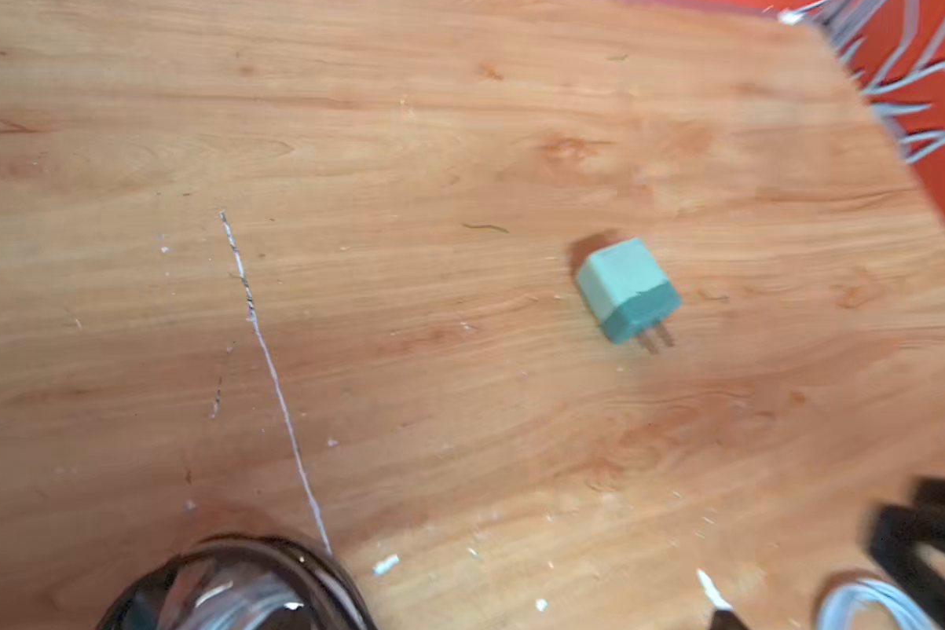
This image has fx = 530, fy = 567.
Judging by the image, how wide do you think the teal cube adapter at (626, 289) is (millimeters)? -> 44 millimeters
